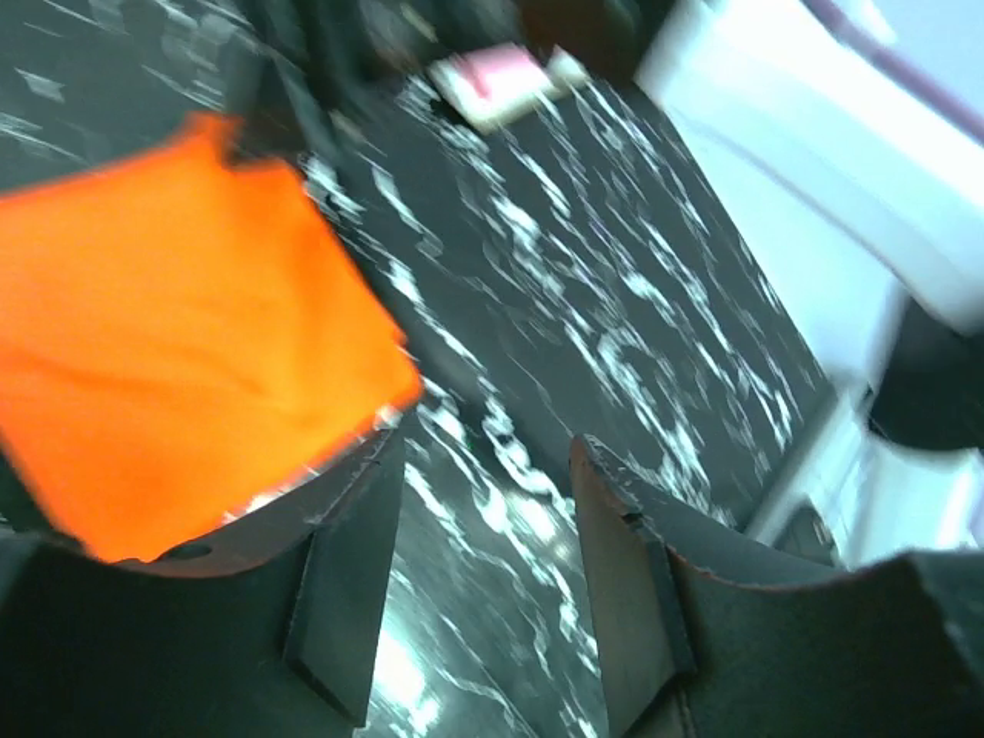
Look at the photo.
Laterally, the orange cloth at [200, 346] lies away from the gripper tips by 0.166 m left.
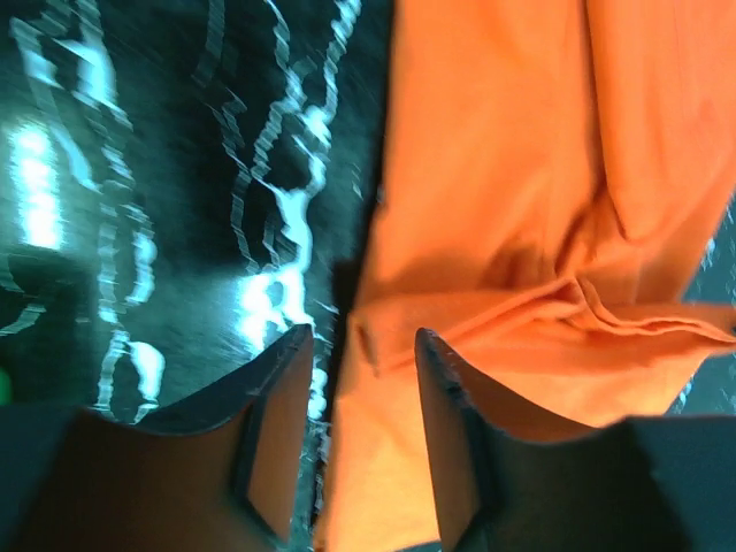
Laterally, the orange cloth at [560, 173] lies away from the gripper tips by 0.083 m right.
